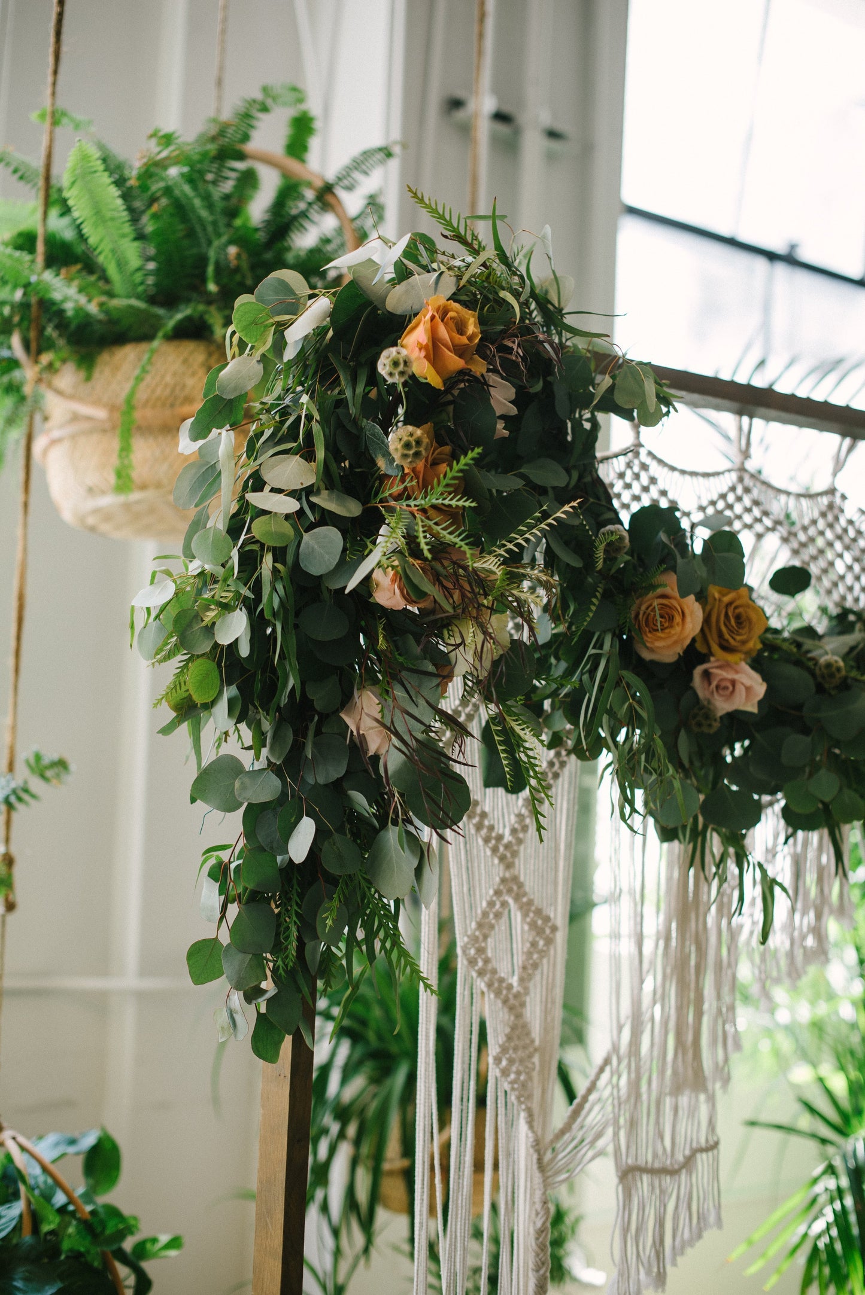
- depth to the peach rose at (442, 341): 90 cm.
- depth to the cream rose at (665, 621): 106 cm.
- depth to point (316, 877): 92 cm.
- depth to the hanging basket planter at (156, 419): 131 cm.
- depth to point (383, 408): 93 cm.
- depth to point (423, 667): 93 cm.
